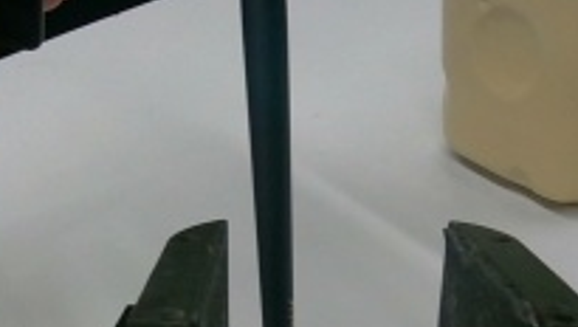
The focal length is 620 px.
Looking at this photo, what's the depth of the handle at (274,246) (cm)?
About 9.5 cm
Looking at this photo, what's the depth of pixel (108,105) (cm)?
About 38.7 cm
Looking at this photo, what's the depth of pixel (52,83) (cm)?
About 43.1 cm
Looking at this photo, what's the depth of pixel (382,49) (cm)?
About 39.1 cm
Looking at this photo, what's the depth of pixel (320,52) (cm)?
About 40.3 cm
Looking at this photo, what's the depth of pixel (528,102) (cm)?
About 22.5 cm
